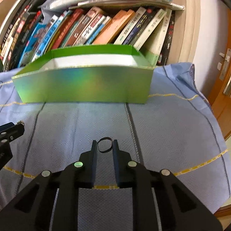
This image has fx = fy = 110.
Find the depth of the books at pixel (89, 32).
Relative to the camera, the books at pixel (89, 32) sits at a depth of 25.4 centimetres.
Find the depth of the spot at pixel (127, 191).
Relative to the camera, the spot at pixel (127, 191) sits at a depth of 10.1 centimetres.
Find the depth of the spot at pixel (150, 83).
Relative to the camera, the spot at pixel (150, 83) sits at a depth of 17.2 centimetres.
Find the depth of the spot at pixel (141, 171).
Relative to the camera, the spot at pixel (141, 171) sits at a depth of 7.1 centimetres.
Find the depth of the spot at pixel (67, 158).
Relative to the camera, the spot at pixel (67, 158) sits at a depth of 12.5 centimetres.
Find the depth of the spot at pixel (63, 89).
Relative to the camera, the spot at pixel (63, 89) sits at a depth of 17.3 centimetres.
